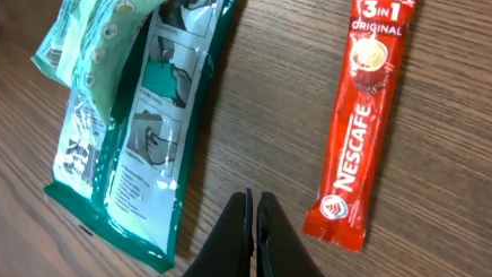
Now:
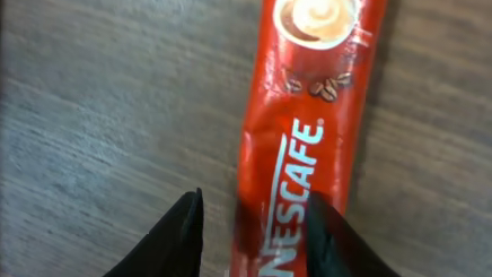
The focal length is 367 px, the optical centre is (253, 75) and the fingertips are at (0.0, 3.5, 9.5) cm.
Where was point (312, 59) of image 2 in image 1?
[365, 75]
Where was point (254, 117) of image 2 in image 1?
[338, 103]
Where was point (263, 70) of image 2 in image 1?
[344, 81]
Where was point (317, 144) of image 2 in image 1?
[367, 116]
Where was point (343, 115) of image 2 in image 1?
[380, 103]
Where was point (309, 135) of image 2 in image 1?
[364, 111]
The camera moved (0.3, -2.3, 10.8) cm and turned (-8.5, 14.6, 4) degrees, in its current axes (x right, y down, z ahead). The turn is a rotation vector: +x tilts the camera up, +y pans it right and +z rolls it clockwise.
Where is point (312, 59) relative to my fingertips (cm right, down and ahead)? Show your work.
Same point in image 1: (365, 75)
Lens distortion: too large to triangulate
Depth by eye ≈ 8.0 cm
Right of the camera = (x - centre x) × depth / focal length = (312 - 253) × 8.0 / 367 = 1.3 cm
Down from the camera = (y - centre y) × depth / focal length = (59 - 75) × 8.0 / 367 = -0.3 cm
From the fingertips = (right, down, depth) - fingertips = (1.3, -0.3, 8.0) - (0.0, 3.5, 9.5) = (1.3, -3.8, -1.5) cm
Between the fingers? no
